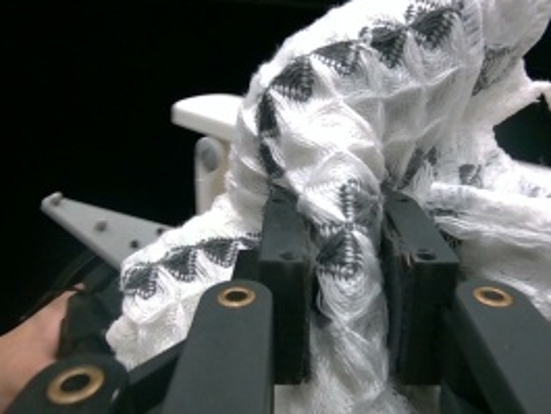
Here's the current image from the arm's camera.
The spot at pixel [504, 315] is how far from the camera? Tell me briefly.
From the lens, the spot at pixel [504, 315] is about 6.3 cm away.
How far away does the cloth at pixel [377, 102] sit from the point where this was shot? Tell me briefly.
In this image, the depth of the cloth at pixel [377, 102] is roughly 9.0 cm.
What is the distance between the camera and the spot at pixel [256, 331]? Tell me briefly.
The estimated depth of the spot at pixel [256, 331] from the camera is 6.2 cm.
